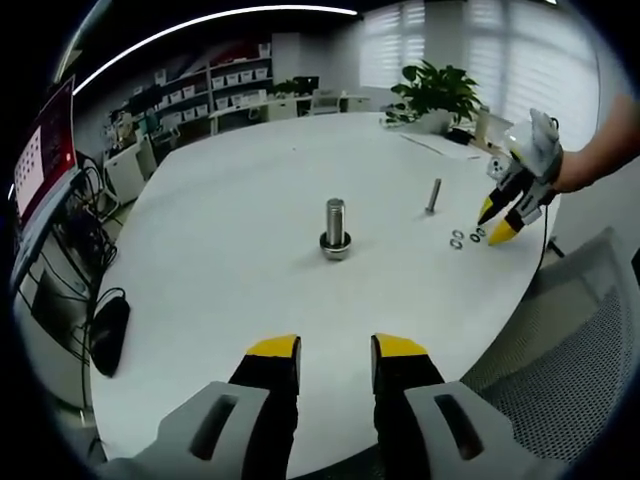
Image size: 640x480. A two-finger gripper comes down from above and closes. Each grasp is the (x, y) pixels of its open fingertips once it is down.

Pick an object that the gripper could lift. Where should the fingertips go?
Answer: [[308, 227], [363, 227]]

